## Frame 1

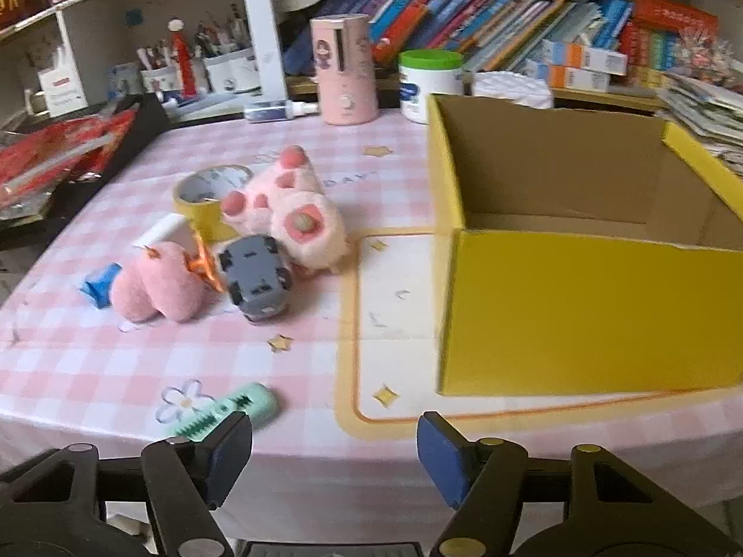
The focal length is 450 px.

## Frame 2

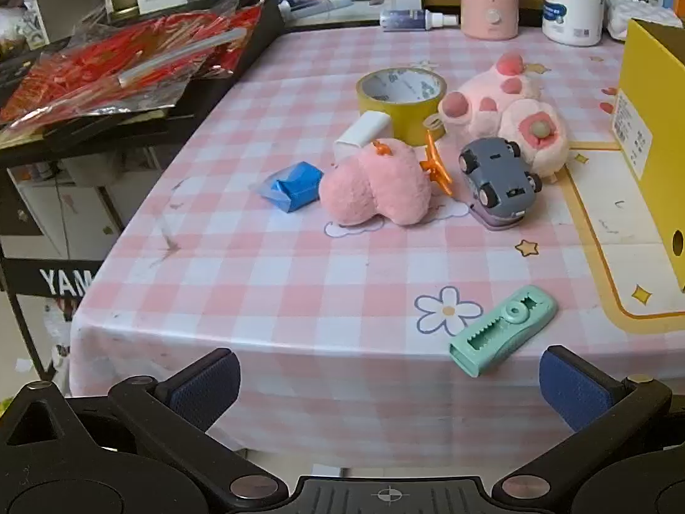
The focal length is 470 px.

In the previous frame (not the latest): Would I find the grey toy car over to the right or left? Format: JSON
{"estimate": "left"}
